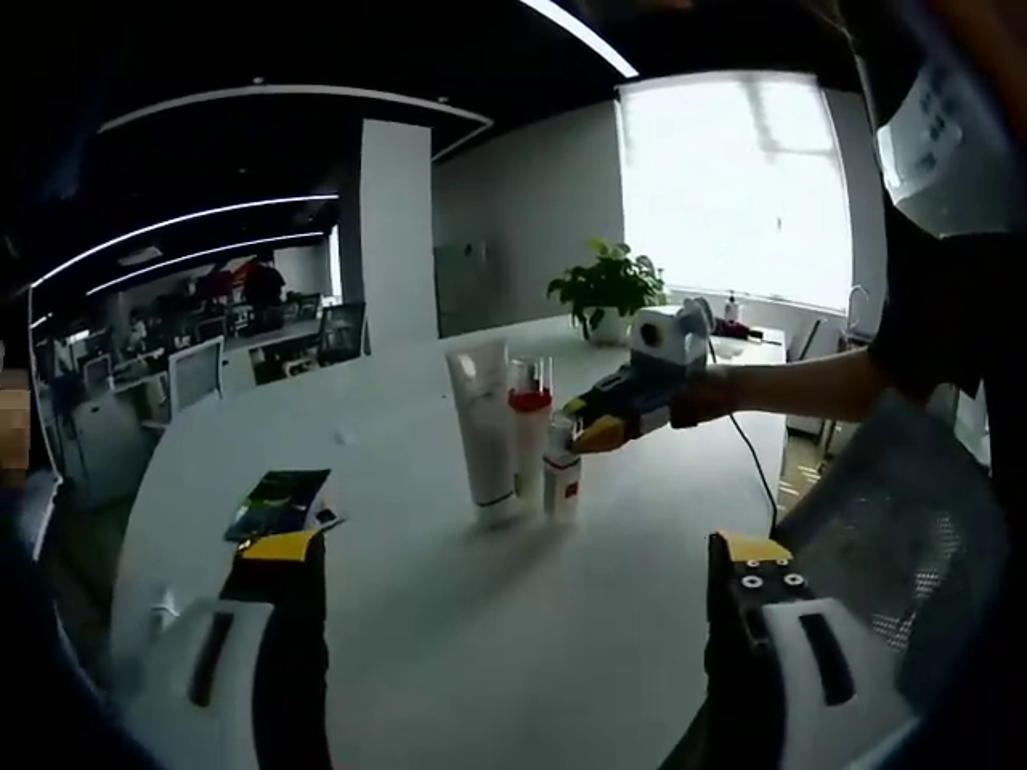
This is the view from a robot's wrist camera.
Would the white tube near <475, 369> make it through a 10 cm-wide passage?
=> Yep
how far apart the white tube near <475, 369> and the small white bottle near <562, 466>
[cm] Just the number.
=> 11.0
